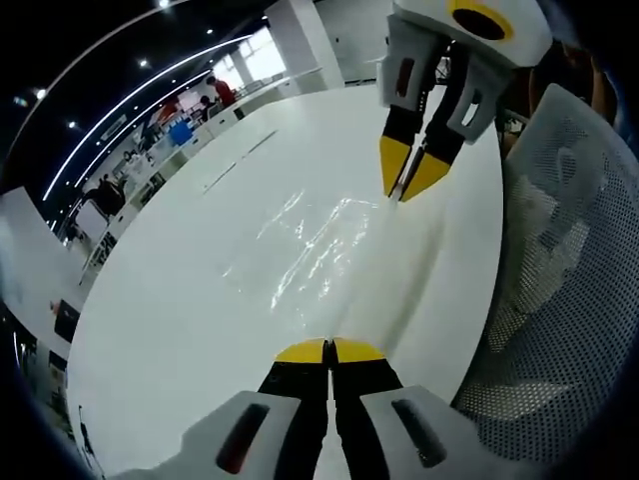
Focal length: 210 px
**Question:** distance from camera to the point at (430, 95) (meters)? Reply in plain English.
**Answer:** The z-distance from the camera to the point at (430, 95) is 0.47 m.

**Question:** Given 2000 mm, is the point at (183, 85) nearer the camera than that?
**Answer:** nope

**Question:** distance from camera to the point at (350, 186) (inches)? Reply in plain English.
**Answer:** The point at (350, 186) sits 11 in from the camera.

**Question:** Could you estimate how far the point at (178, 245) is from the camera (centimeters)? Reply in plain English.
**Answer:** Relative to the camera, the point at (178, 245) sits at a depth of 35 cm.

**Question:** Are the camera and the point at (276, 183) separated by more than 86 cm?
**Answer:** nope

